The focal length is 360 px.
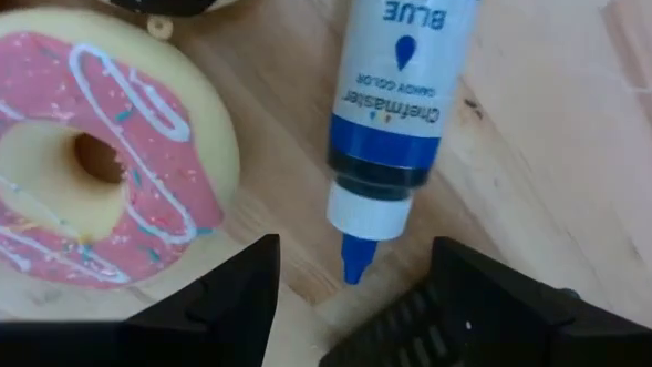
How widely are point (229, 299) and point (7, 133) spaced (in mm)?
78

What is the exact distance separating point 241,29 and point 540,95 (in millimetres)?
112

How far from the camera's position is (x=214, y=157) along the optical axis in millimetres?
103

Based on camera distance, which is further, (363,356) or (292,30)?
(363,356)

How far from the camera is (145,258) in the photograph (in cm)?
10.8

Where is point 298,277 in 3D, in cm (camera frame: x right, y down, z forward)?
(-1.2, 4.0, 15.4)

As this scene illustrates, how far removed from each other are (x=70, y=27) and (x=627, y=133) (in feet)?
0.649

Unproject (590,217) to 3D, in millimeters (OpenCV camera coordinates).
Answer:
(120, 16, 163)

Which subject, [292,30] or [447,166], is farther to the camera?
[447,166]

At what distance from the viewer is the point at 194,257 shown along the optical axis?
0.473ft

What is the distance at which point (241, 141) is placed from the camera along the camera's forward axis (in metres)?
0.129

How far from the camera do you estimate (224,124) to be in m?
0.105

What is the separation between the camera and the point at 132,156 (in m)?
0.098

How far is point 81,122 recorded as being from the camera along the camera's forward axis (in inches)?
3.70

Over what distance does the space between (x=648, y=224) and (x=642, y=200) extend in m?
0.015

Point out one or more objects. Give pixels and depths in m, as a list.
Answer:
- blue food-colour bottle (395, 99): 0.097 m
- pink-iced donut (80, 164): 0.109 m

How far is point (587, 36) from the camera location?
131 millimetres
